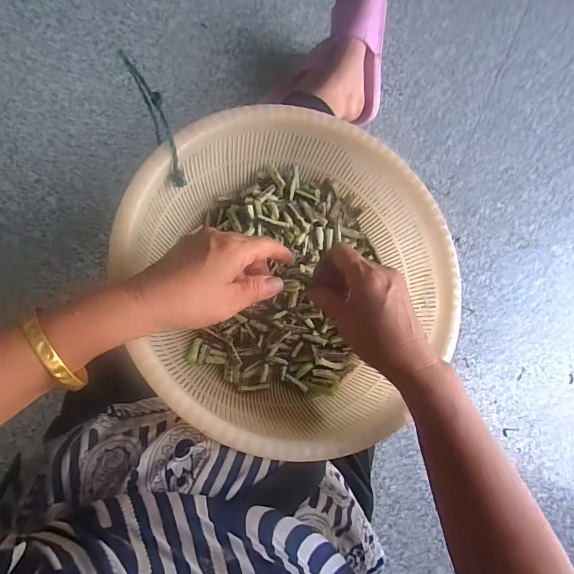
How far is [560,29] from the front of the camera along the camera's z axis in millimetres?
975

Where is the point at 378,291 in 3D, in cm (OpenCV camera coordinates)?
(6.9, 0.5, 30.9)

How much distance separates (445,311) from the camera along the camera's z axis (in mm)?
387

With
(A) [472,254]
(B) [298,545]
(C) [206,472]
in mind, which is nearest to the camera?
(B) [298,545]

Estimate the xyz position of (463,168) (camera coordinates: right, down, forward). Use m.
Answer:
(0.362, -0.242, 0.868)

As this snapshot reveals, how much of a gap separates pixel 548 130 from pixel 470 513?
922mm

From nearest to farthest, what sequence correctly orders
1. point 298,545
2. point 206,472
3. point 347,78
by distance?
1. point 298,545
2. point 206,472
3. point 347,78

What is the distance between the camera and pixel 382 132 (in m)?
0.84

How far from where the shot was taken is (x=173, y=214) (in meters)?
0.39

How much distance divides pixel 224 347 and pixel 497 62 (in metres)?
0.91

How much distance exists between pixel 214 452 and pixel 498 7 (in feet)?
3.66

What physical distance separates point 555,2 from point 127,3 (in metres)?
0.94

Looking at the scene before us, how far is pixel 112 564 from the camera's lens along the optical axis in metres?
0.17

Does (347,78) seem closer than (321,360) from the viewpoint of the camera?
No

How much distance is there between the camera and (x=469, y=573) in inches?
10.65

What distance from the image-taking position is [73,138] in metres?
0.71

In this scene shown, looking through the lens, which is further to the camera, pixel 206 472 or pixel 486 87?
pixel 486 87

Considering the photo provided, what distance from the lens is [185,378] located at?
340mm

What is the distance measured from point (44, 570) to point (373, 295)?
256 mm

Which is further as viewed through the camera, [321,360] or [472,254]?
[472,254]

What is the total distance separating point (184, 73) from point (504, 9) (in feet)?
2.38

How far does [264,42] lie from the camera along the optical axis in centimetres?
81.8

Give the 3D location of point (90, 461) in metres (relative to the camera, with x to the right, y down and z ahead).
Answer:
(-0.151, 0.135, 0.288)
